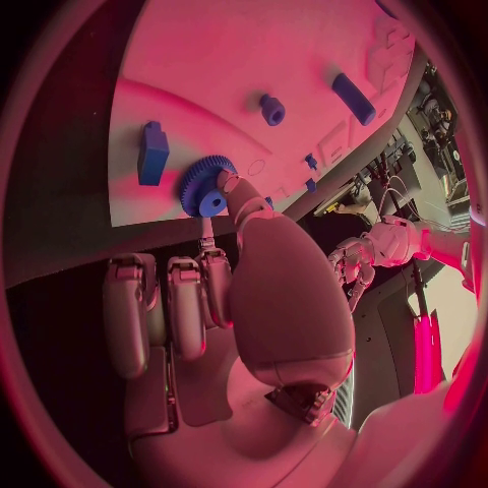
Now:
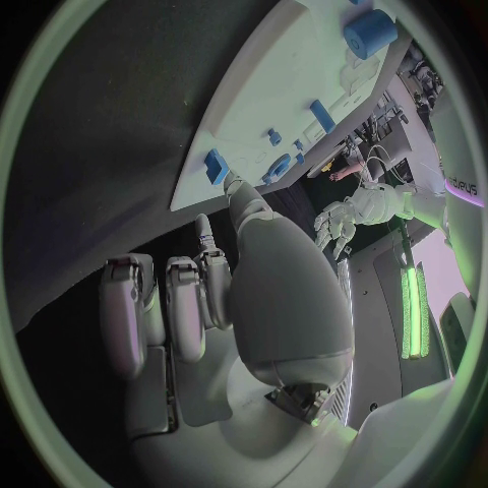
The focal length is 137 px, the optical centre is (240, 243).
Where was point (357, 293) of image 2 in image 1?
[360, 340]
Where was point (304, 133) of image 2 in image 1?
[319, 147]
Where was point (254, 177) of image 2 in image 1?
hidden
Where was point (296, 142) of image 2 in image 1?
[308, 158]
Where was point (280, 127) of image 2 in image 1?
[285, 108]
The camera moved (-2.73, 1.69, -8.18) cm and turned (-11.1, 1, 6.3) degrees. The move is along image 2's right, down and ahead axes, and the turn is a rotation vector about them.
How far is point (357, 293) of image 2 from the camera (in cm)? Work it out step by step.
Match in image 1: (360, 340)
Lens distortion: too large to triangulate
Depth ~ 151.9 cm
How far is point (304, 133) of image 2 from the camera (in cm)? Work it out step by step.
Match in image 1: (319, 147)
Lens distortion: too large to triangulate
Depth ~ 21.9 cm
